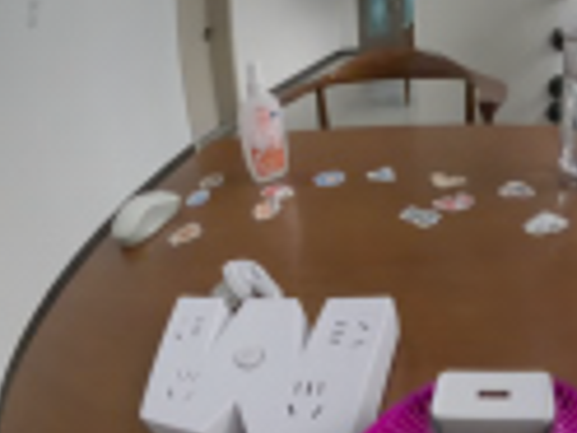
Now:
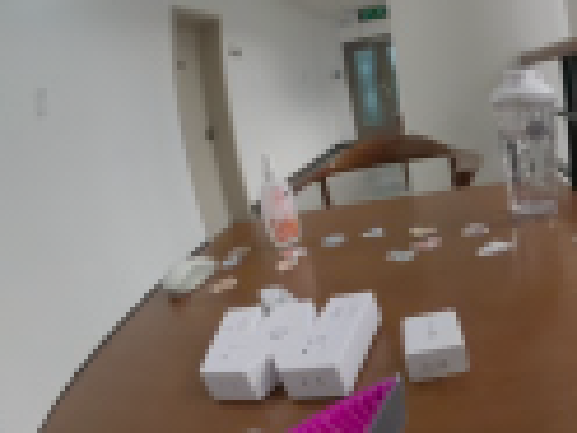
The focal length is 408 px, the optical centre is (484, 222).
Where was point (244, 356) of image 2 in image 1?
[198, 399]
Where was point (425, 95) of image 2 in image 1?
[444, 10]
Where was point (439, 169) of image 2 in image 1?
[452, 92]
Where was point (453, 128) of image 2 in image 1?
[470, 49]
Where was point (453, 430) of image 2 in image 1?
out of view
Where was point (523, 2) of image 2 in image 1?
out of view
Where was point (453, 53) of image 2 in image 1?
out of view
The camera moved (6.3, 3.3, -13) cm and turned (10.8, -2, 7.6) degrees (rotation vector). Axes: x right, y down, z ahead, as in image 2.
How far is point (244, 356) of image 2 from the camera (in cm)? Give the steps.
Same point in image 1: (198, 399)
Lens distortion: too large to triangulate
Estimated depth ≈ 27.5 cm
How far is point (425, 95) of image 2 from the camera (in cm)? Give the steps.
Same point in image 1: (444, 10)
Lens distortion: too large to triangulate
Estimated depth ≈ 168.7 cm
